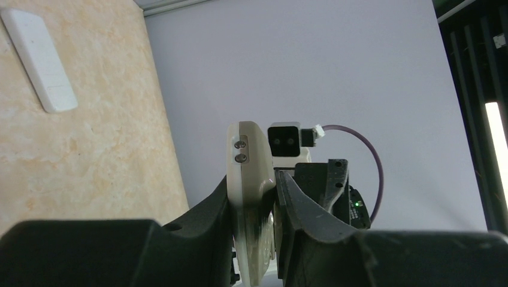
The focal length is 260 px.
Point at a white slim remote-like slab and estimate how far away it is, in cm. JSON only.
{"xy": [29, 33], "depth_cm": 33.4}
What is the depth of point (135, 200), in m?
0.52
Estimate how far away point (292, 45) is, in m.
0.86
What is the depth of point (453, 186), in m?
0.86
